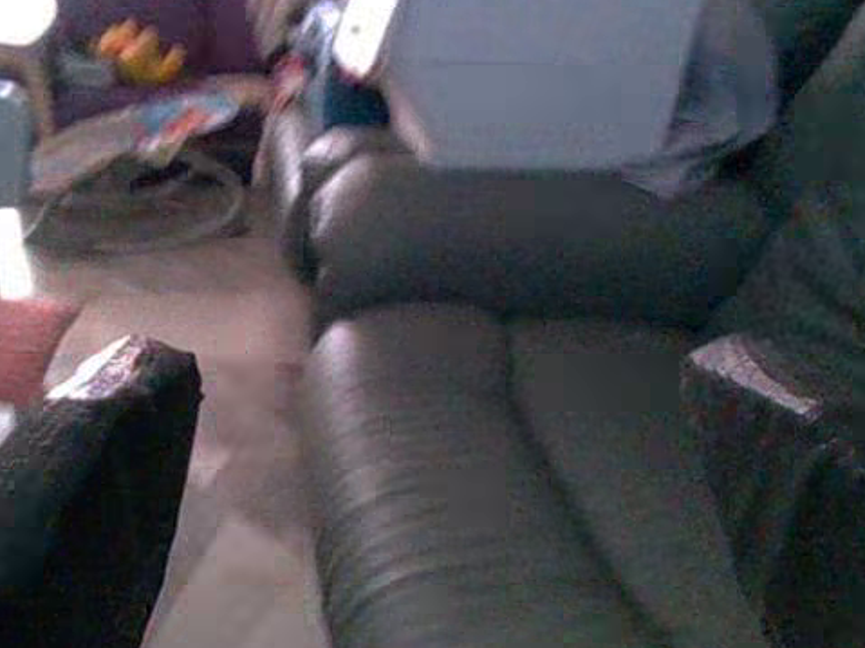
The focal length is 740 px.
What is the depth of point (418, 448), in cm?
64.4
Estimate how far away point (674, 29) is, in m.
0.875
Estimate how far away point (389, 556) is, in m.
0.544
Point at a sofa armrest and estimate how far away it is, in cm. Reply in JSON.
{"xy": [537, 242], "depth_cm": 87.8}
